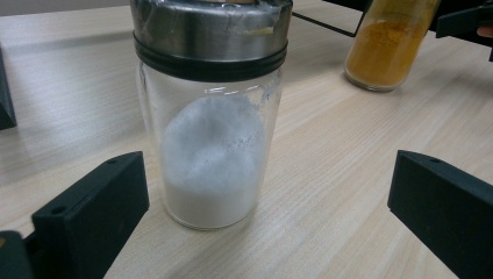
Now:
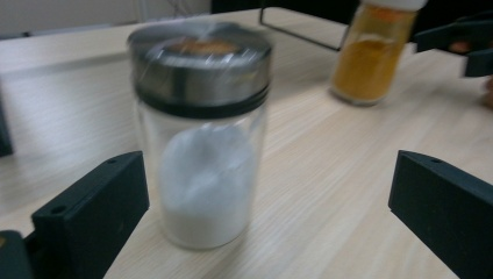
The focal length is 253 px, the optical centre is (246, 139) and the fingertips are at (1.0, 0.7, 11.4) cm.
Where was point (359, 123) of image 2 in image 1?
[375, 109]
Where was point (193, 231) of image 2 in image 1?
[197, 210]
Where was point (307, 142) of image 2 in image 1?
[318, 126]
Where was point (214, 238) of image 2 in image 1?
[219, 218]
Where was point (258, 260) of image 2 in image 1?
[266, 243]
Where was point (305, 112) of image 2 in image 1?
[317, 95]
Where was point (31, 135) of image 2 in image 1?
[35, 109]
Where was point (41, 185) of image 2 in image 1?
[42, 158]
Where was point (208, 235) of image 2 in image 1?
[213, 214]
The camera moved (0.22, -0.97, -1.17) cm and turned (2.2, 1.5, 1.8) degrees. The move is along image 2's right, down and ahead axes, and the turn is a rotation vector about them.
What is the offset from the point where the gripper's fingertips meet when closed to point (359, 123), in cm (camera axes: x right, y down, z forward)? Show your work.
Match in image 1: (375, 109)
Lens distortion: small
With the camera's turn undone = (375, 109) rotated by (-2.2, -1.5, -1.8) degrees = (365, 115)
Shift in y = 115 - 123 = -8 px, too small to triangulate
Depth by eye ~ 32.8 cm
Right of the camera ~ 14.8 cm
Down from the camera ~ -2.1 cm
From the fingertips = (right, down, depth) - fingertips = (14.8, -2.1, 32.8) - (1.0, 0.7, 11.4) = (13.8, -2.8, 21.4) cm
Is that point where the fingertips would close? no
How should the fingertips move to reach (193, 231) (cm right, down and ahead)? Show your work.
Match in image 1: (197, 210)
Lens distortion: small
With the camera's turn undone = (197, 210) rotated by (-2.2, -1.5, -1.8) degrees = (192, 223)
Shift in y = 223 - 231 = -8 px, too small to triangulate
Depth by eye ~ 16.0 cm
Right of the camera = (x - centre x) * depth / focal length = (193 - 246) * 16.0 / 253 = -3.4 cm
Down from the camera = (y - centre y) * depth / focal length = (231 - 139) * 16.0 / 253 = 5.8 cm
From the fingertips = (right, down, depth) - fingertips = (-3.4, 5.8, 16.0) - (1.0, 0.7, 11.4) = (-4.4, 5.1, 4.6) cm
Is that point where the fingertips would close? no
